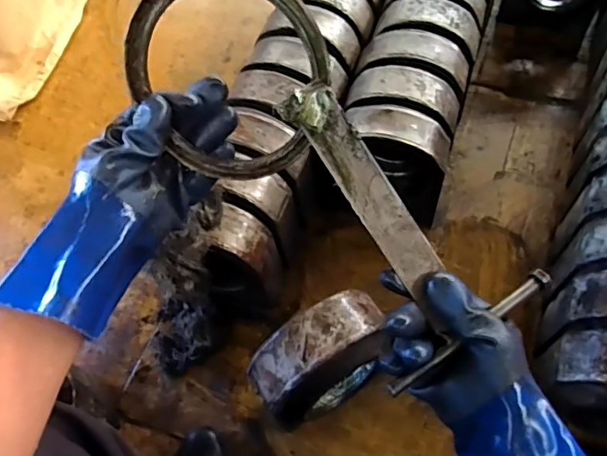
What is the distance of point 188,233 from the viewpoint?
734 mm

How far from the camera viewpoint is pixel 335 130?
0.380 m

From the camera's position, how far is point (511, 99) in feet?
3.965

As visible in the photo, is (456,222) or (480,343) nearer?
(480,343)

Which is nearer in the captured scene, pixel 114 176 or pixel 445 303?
pixel 445 303

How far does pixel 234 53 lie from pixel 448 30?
62.1 cm

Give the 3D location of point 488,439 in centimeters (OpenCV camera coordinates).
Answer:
(13.6, 15.6, 32.5)

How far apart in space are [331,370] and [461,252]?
1.545ft

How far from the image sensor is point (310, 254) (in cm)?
99.7

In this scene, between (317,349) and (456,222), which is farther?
(456,222)

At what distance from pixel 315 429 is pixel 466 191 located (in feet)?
2.028

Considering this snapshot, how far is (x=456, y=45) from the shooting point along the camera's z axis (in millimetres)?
1004

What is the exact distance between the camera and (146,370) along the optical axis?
90.3 cm

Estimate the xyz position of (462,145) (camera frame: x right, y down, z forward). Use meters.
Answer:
(0.383, -0.191, 1.143)

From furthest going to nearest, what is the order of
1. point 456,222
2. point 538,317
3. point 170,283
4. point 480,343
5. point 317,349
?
point 456,222
point 538,317
point 170,283
point 317,349
point 480,343

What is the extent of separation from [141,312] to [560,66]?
3.924 ft

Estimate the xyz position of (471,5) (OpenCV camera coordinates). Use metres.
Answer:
(0.364, -0.468, 1.061)

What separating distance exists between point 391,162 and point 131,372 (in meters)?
0.666

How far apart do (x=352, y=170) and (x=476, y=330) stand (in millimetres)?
153

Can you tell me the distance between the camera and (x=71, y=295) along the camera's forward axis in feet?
1.150

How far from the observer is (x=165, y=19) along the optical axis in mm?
1517

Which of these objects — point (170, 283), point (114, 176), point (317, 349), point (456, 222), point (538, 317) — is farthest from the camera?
point (456, 222)

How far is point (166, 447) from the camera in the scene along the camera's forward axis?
83.0cm
